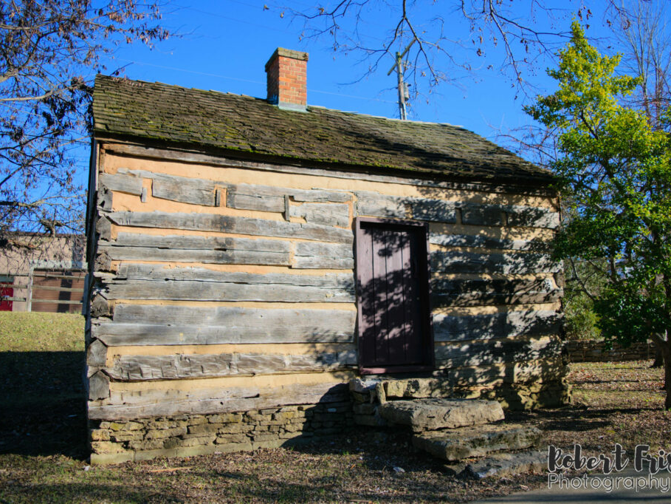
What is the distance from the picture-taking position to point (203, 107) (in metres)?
7.69

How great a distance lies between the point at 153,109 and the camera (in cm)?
699

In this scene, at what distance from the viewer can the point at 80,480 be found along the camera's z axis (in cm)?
469

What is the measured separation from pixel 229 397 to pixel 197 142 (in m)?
3.09

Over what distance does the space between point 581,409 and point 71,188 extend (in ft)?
38.0

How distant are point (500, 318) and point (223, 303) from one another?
13.7ft

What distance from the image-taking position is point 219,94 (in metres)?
8.79

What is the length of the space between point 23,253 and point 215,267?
8620mm

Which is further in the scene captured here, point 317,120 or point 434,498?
point 317,120

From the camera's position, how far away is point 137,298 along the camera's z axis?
222 inches

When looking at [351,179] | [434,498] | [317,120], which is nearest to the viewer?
[434,498]

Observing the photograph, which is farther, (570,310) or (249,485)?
(570,310)

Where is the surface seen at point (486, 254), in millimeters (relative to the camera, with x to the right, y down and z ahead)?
(2334, 39, 7652)

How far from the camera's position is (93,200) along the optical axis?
23.2 feet

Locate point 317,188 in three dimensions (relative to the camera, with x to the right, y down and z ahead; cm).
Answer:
(-25, -86, 677)

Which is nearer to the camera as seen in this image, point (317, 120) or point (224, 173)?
point (224, 173)

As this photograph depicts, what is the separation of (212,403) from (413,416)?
91.8 inches

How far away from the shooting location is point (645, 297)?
6.16 meters

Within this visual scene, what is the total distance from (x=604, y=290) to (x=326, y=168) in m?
4.11

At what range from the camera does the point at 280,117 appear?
8.31 m

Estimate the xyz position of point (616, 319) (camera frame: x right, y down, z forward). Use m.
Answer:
(3.44, 0.83, 6.07)

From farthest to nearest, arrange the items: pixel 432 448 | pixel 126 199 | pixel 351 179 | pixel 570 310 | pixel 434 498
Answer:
pixel 570 310 → pixel 351 179 → pixel 126 199 → pixel 432 448 → pixel 434 498

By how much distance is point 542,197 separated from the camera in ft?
27.1
